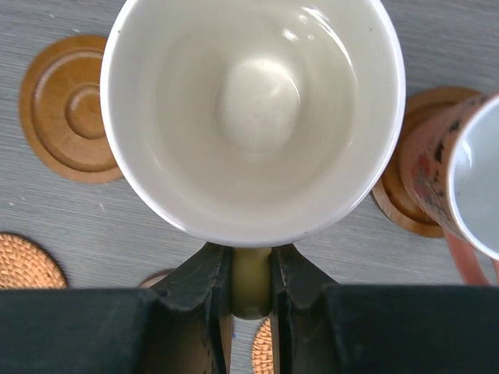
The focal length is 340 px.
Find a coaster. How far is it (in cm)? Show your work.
Pixel: (59, 93)
Endpoints: (58, 41), (75, 180)
Apparent span = √((75 - 58)² + (180 - 41)²) = 140 px
True span ≈ 10.3 cm
Distance = focal length · true span / apparent span = 340 · 10.3 / 140 = 25.0 cm
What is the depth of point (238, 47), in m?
0.12
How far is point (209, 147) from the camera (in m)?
0.12
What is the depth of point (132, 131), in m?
0.09
